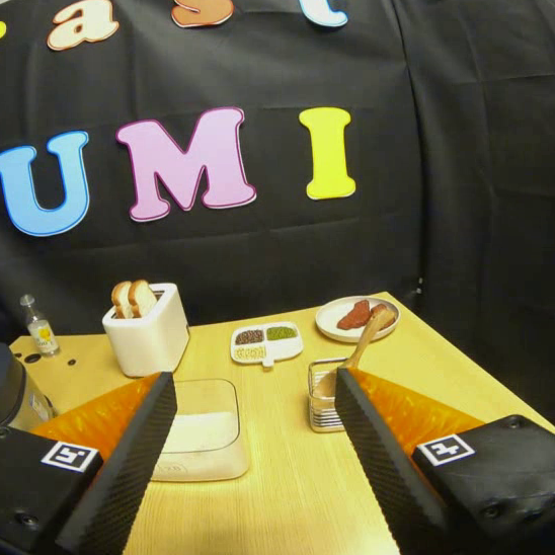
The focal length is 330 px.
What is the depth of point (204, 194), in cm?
88.2
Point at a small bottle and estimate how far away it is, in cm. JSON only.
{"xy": [40, 326], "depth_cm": 65.4}
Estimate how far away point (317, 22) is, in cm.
87.6
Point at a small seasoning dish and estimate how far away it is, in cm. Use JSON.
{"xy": [264, 343], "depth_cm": 69.6}
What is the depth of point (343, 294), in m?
1.05
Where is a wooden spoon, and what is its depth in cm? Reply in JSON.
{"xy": [382, 318], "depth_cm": 43.6}
